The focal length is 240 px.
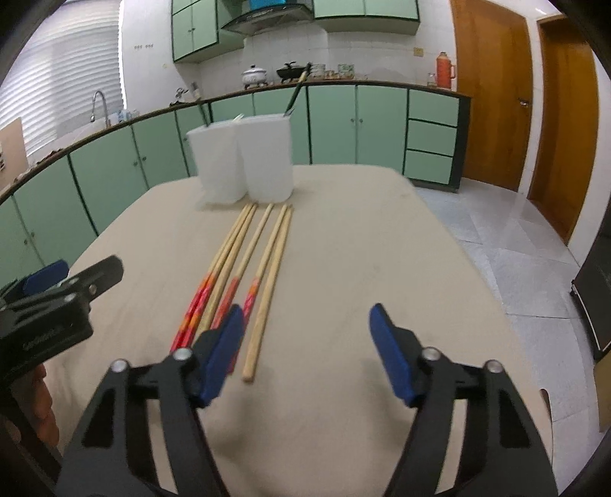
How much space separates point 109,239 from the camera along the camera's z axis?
0.998 feet

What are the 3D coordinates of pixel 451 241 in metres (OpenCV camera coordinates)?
(0.172, -0.011, 0.241)

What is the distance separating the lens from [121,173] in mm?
1107

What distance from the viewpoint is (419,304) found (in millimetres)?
176

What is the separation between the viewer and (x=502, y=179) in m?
1.721

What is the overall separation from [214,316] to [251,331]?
1.46 inches

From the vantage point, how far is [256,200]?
1.130ft

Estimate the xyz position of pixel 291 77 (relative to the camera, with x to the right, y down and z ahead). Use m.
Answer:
(-0.141, -1.514, 1.639)

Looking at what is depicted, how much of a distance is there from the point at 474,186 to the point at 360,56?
1.606m

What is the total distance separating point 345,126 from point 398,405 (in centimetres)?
179.6

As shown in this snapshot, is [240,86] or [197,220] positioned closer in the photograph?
[197,220]

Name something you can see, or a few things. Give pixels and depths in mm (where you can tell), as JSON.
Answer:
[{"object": "beige table", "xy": [362, 248], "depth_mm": 242}, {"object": "black case", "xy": [596, 297]}]

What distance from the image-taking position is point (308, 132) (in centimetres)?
168.9

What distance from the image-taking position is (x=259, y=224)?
0.286 m

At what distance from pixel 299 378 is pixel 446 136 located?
5.957 ft

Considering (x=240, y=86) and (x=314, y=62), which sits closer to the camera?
(x=314, y=62)

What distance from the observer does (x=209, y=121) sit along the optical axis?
182.5 centimetres

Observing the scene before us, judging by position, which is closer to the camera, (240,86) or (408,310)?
(408,310)
